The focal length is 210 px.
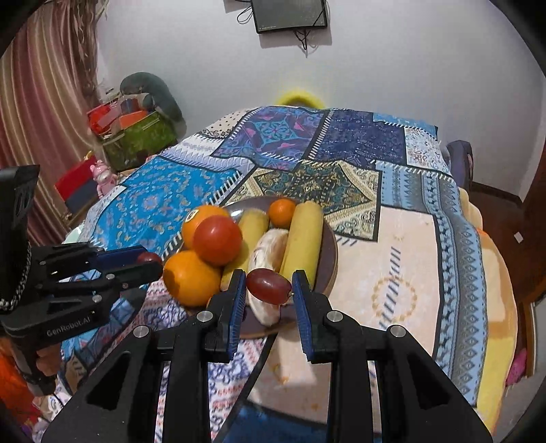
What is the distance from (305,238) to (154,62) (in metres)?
1.716

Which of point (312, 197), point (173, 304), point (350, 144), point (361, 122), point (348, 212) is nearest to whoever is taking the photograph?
point (173, 304)

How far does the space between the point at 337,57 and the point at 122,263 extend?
1285 mm

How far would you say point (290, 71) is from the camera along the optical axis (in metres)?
0.981

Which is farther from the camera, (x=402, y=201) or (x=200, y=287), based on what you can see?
(x=402, y=201)

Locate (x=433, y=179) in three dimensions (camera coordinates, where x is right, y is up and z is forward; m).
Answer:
(0.319, 0.089, 0.305)

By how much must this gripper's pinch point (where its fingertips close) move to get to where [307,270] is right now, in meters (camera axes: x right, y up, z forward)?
(0.036, -0.004, 0.057)

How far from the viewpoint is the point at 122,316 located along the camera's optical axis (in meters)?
0.206

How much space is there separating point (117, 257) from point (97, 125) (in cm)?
158.9

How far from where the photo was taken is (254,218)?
0.246 m

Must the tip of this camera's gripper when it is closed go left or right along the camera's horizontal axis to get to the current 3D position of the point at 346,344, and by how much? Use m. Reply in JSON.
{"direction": "right", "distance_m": 0.025}

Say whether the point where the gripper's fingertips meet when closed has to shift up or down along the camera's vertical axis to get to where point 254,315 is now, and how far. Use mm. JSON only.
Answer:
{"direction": "down", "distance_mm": 52}

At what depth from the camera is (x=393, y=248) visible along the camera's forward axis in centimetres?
22.8

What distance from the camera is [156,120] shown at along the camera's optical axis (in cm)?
125.0

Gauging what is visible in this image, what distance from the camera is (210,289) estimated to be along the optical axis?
19.3 centimetres

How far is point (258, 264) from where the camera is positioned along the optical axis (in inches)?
7.35

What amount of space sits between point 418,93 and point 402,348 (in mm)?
1370

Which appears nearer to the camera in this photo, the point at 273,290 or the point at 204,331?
the point at 204,331

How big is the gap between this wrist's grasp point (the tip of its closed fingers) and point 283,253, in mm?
84

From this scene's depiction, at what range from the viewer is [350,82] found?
92.3 centimetres

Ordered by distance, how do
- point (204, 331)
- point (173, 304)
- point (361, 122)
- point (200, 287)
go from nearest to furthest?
point (204, 331), point (200, 287), point (173, 304), point (361, 122)

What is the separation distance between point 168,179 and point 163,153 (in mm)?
117

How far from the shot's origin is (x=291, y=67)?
37.85 inches

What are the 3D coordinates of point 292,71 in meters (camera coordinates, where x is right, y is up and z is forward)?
(0.148, 0.892, 0.978)

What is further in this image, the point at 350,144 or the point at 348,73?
the point at 348,73

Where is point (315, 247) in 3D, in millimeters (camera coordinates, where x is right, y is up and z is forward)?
(48, -21, 204)

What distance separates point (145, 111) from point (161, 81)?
9.76 inches
